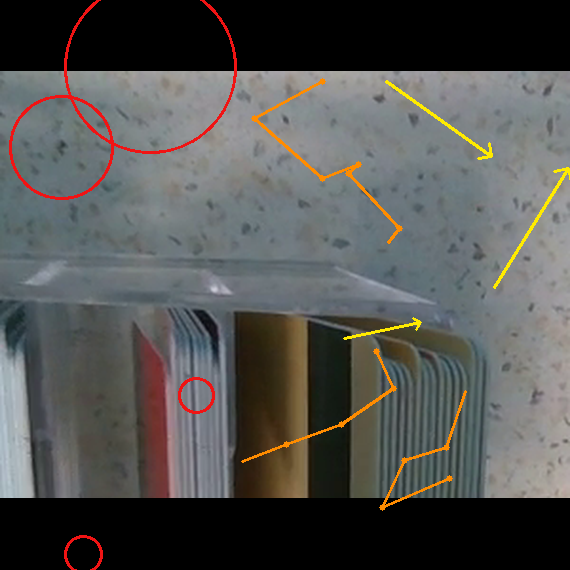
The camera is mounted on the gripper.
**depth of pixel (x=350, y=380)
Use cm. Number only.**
9.8

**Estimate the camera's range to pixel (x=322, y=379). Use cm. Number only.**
10.3

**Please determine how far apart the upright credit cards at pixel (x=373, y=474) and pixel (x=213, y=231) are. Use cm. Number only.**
9.1

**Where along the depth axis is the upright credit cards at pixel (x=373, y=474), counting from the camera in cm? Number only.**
9.4

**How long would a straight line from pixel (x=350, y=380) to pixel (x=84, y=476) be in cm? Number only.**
10.7

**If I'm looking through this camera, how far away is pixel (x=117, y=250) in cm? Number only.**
17.8

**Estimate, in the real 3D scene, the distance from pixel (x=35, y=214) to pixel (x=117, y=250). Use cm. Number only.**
2.0

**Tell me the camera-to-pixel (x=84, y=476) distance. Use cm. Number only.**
18.3

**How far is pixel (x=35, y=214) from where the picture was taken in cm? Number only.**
18.1

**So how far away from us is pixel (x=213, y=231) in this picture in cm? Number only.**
17.4

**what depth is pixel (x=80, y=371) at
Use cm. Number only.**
18.0

